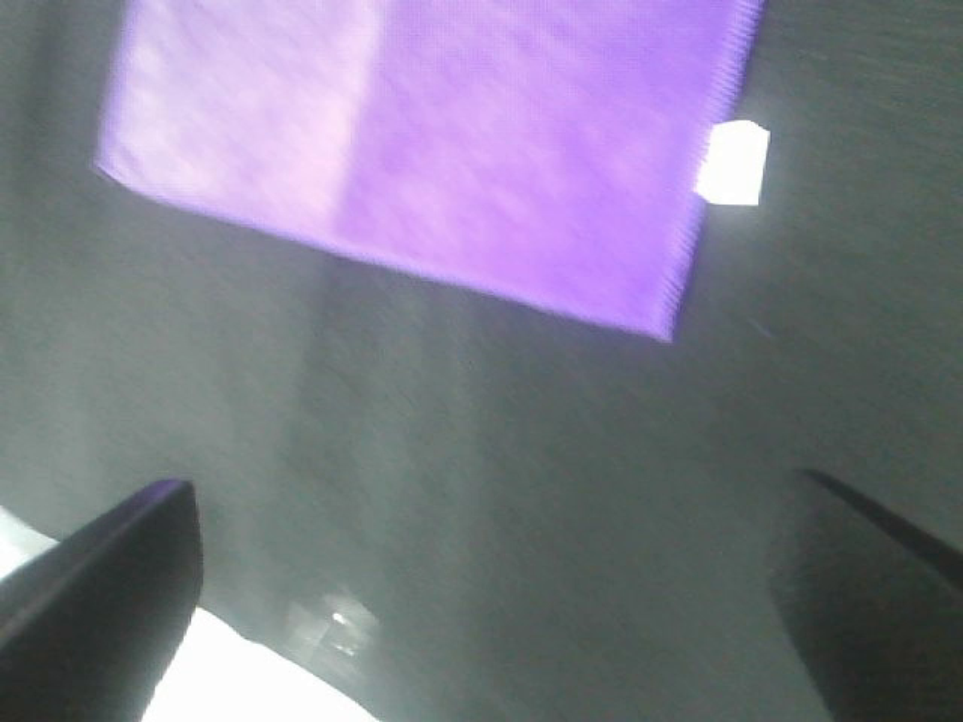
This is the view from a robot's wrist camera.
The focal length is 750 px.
**Question:** What is the two-direction offset between the gripper axis and the small white tag near column 730, row 173?
Options: right 0.09 m and down 0.03 m | left 0.09 m and up 0.03 m | left 0.09 m and down 0.03 m | right 0.09 m and up 0.03 m
**Answer:** right 0.09 m and up 0.03 m

**Question:** Approach-axis distance from fingertips to the small white tag near column 730, row 173, please.
Options: 0.31 m | 0.15 m | 0.08 m | 0.61 m
**Answer:** 0.15 m

